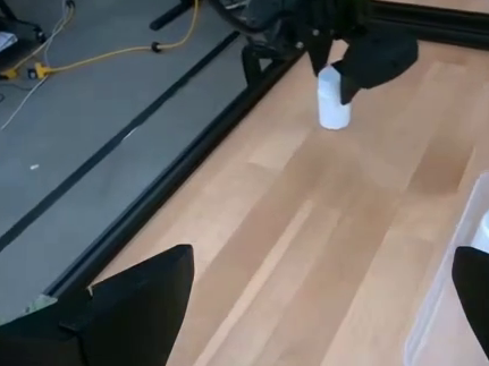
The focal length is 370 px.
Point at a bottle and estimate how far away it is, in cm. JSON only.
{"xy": [335, 111], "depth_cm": 46.0}
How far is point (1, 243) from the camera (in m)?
1.61
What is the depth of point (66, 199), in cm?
172.9
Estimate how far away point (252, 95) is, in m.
0.53
